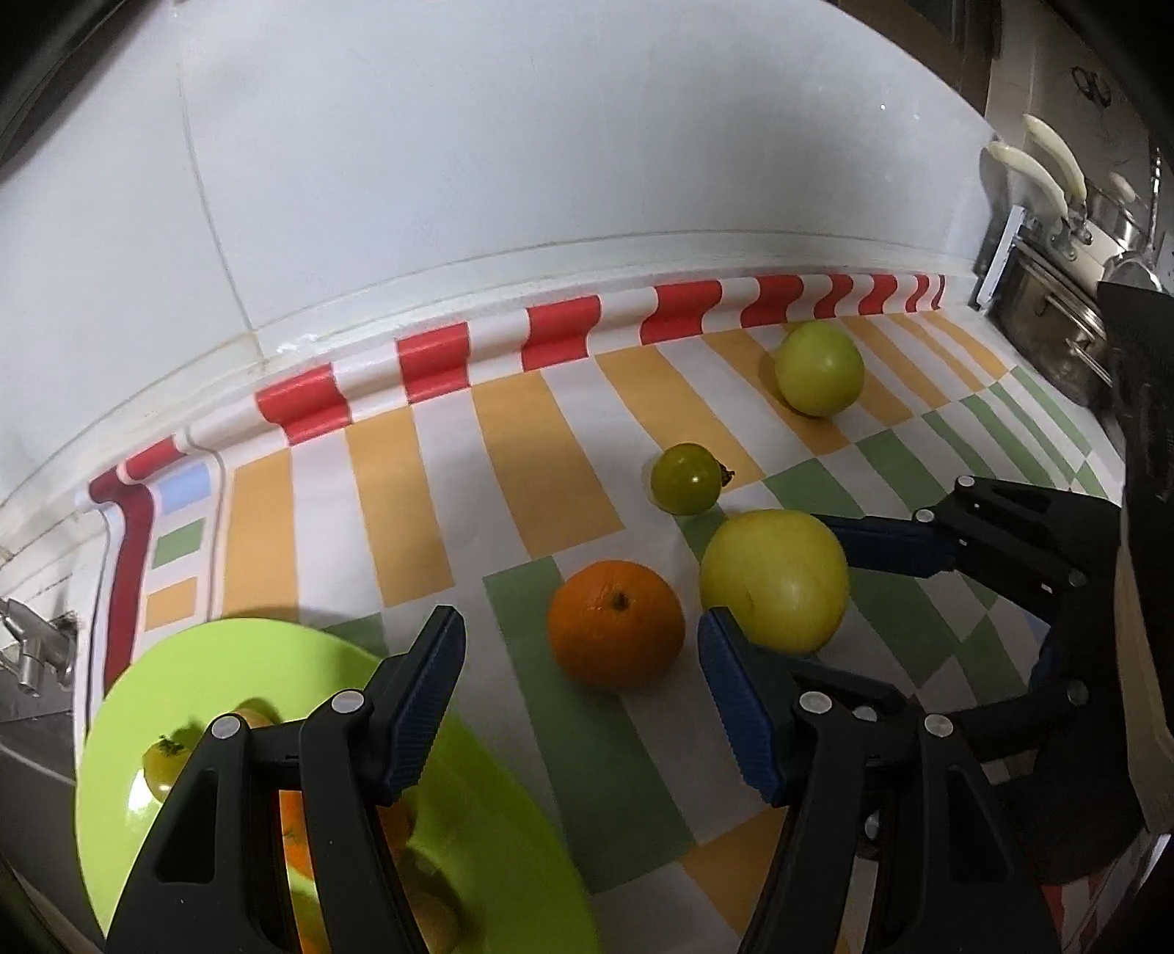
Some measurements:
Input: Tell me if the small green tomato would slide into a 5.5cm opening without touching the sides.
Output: Yes.
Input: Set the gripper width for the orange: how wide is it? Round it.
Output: The real-world width of the orange is close to 4cm.
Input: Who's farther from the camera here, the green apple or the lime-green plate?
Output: Of the green apple and the lime-green plate, the more distant from the viewpoint is the green apple.
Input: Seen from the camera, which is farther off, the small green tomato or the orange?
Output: Looking at the small green tomato and the orange, the one further back is the small green tomato.
